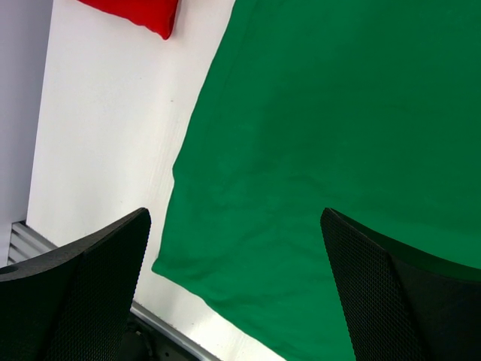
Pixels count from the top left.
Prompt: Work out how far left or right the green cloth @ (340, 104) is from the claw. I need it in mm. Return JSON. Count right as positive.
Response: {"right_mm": 98}

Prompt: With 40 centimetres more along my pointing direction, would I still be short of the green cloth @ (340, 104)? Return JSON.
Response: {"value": false}

